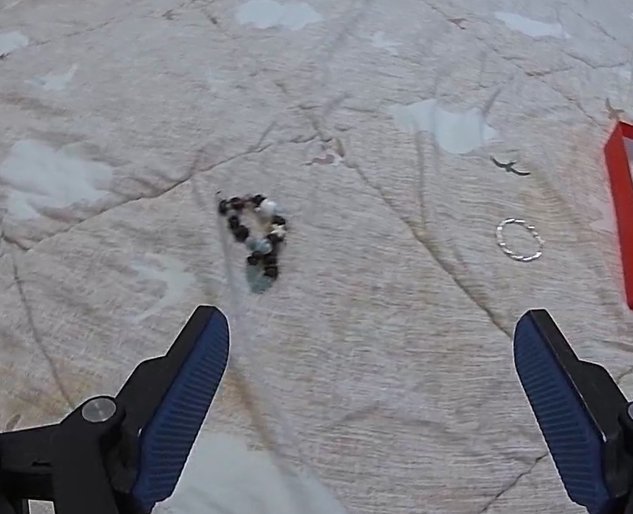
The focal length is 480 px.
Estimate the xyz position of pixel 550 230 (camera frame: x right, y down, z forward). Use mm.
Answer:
(187, -18, 353)

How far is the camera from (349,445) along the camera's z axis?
263 mm

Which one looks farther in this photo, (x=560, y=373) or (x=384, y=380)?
(x=384, y=380)

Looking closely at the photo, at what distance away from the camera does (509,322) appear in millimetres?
306

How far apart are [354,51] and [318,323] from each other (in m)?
0.312

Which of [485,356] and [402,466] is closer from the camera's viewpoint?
[402,466]

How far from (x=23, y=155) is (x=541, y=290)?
426mm

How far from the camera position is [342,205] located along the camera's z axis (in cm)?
35.5

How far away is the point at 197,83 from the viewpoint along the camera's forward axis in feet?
1.369

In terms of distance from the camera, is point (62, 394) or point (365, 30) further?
point (365, 30)

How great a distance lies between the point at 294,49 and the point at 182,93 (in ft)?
0.452

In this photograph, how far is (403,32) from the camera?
0.517 meters

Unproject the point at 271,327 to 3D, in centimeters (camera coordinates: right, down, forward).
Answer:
(-2.9, 4.5, 30.4)

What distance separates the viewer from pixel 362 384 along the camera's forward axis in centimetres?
28.6

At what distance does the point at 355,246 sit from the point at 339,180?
5.9 cm

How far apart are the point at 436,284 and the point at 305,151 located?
0.150 metres

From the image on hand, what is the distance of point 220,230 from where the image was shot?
1.099 ft

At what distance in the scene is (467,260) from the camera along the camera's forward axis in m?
0.333

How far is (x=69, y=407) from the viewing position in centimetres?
25.5

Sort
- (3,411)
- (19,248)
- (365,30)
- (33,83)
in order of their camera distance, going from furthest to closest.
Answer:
1. (365,30)
2. (33,83)
3. (19,248)
4. (3,411)

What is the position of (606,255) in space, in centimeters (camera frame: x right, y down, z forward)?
(23.2, 0.5, 33.8)

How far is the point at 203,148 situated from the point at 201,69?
115mm

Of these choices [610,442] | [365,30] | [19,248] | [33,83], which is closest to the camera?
[610,442]
